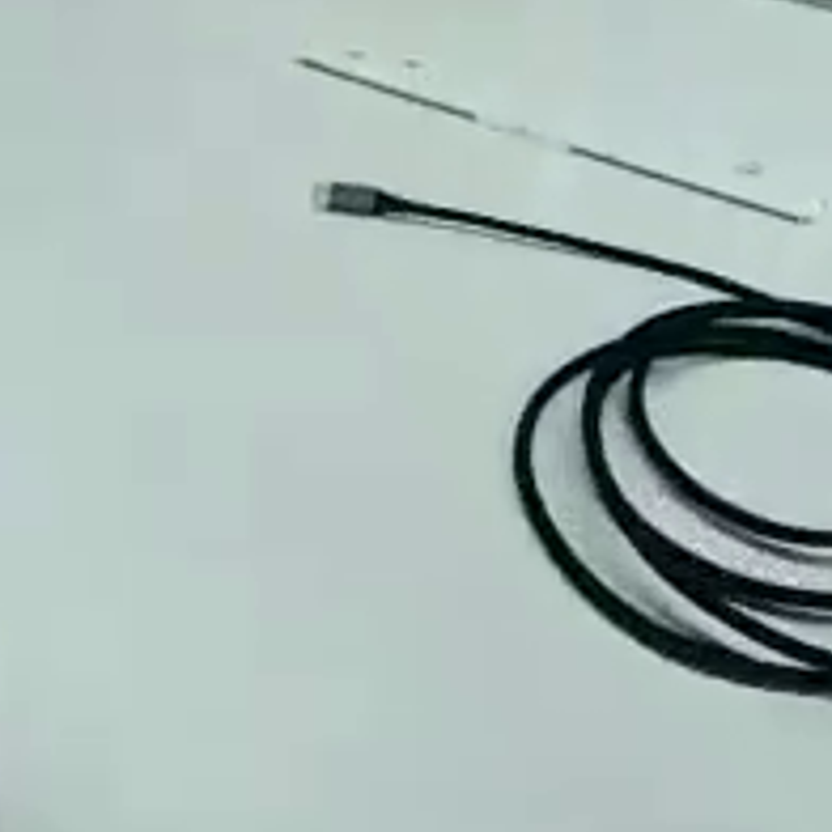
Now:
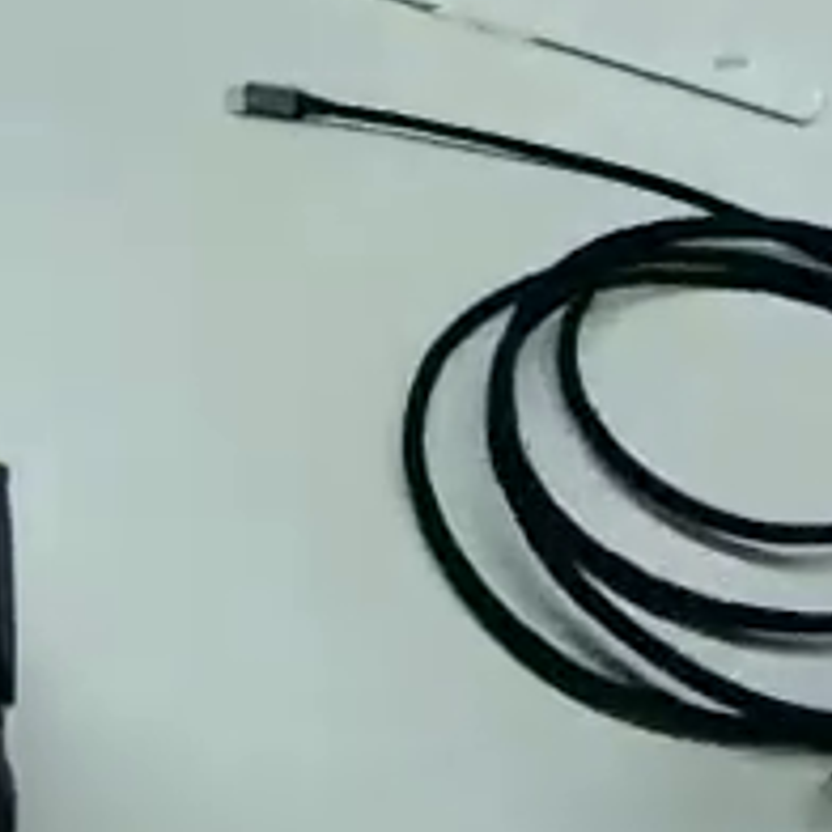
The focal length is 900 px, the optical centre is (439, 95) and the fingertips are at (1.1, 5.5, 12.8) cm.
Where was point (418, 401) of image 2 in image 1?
[522, 445]
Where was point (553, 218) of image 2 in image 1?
[610, 302]
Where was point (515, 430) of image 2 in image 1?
[608, 468]
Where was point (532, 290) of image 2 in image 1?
[604, 358]
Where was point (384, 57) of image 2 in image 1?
[440, 161]
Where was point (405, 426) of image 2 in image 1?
[514, 463]
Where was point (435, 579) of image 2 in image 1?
[554, 574]
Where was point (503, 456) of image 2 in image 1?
[602, 487]
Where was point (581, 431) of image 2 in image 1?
[657, 468]
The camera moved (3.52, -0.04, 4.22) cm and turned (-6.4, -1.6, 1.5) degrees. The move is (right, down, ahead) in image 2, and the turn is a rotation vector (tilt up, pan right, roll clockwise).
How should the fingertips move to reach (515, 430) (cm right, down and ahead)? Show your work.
In image 1: (608, 468)
Lens distortion: too large to triangulate
Estimated depth ≈ 17.2 cm
Right of the camera ≈ 1.5 cm
Down from the camera ≈ 6.8 cm
Offset = (right, down, depth) - fingertips = (1.5, 6.8, 17.2) - (1.1, 5.5, 12.8) = (0.4, 1.3, 4.4) cm
If I closed now, would that point be between the fingertips? no
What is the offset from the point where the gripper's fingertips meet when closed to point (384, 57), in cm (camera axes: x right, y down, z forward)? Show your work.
In image 1: (440, 161)
Lens distortion: small
Corrected for the turn = (440, 161) rotated by (6.4, 1.6, -1.5) degrees = (466, 60)
Disparity in x = 466 - 384 = 82 px
Pixels from centre = 466 - 439 = 27 px
Depth = (focal length × move right - pixels from centre × move ahead) / disparity = (900 × 3.52 - 27 × 4.22) / 82 = (3168 - 113.94) / 82 = 3054.06 / 82 = 37.2 cm
Right of the camera = (x - centre x) × depth / focal length = (384 - 439) × 37.2 / 900 = -2.3 cm
Down from the camera = (y - centre y) × depth / focal length = (57 - 95) × 37.2 / 900 = -1.6 cm
Offset = (right, down, depth) - fingertips = (-2.3, -1.6, 37.2) - (1.1, 5.5, 12.8) = (-3.4, -7.1, 24.4) cm
If I closed now, would that point be between the fingertips? no
